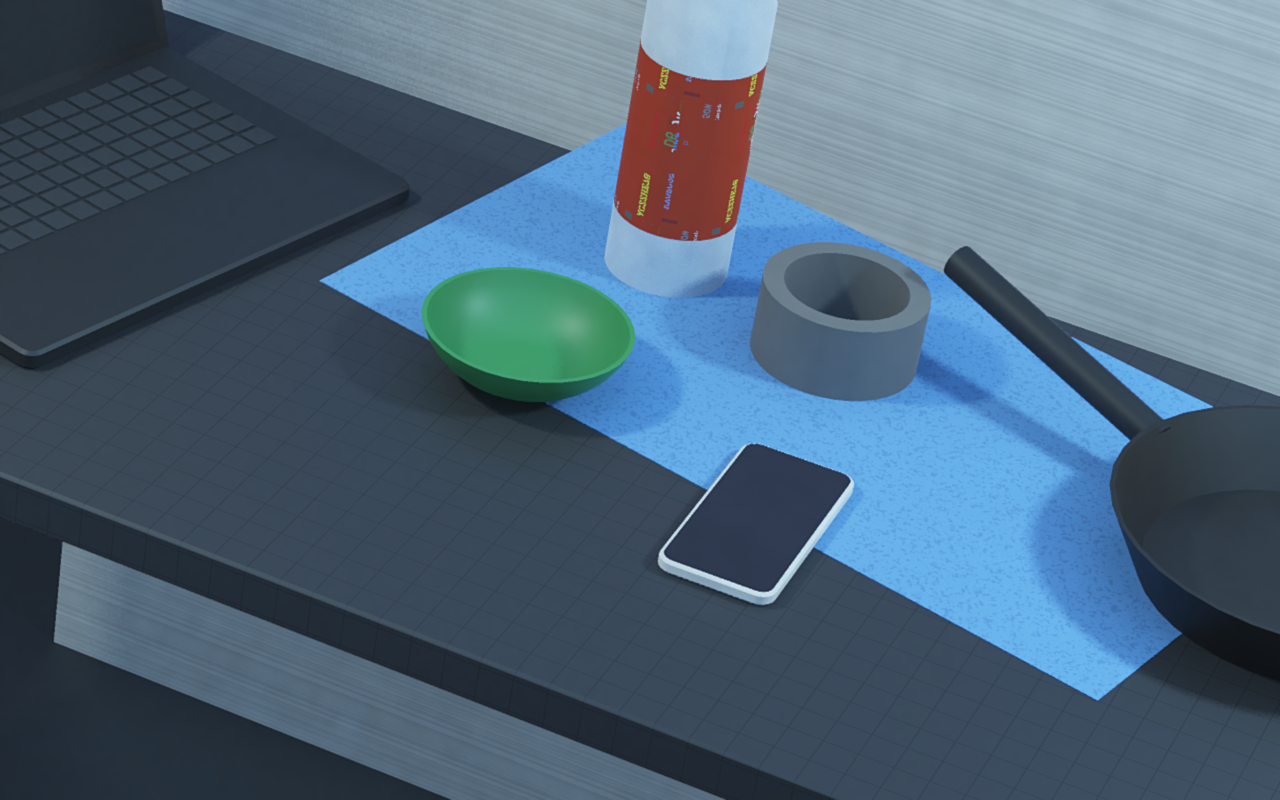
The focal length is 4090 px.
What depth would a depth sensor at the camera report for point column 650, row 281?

2.47 meters

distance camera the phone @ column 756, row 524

2.26 meters

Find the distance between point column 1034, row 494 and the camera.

2.35 meters

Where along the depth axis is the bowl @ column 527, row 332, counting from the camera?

2.40 meters

